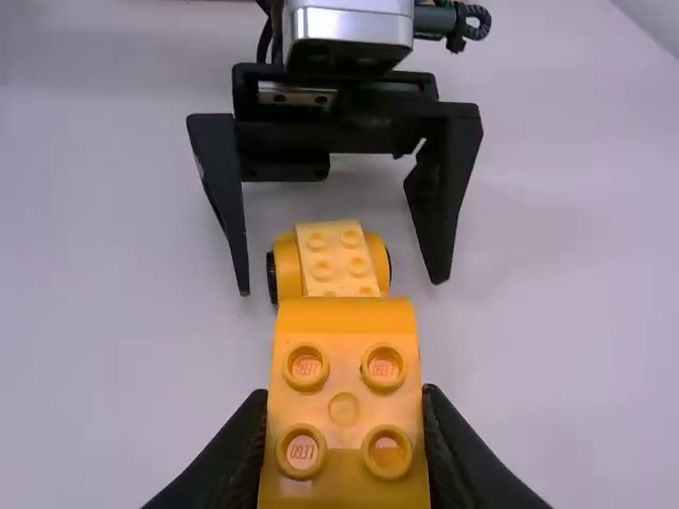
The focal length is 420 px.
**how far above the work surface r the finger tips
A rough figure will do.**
4 in

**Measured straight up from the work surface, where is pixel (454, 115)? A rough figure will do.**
3 in

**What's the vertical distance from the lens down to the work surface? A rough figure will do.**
8 in

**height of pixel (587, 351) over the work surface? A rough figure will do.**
0 in

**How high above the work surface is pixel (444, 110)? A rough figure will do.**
3 in

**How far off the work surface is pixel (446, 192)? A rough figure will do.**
2 in

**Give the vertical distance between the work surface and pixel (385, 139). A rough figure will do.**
2 in

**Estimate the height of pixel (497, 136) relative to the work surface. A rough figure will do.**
0 in

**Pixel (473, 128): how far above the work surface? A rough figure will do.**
3 in

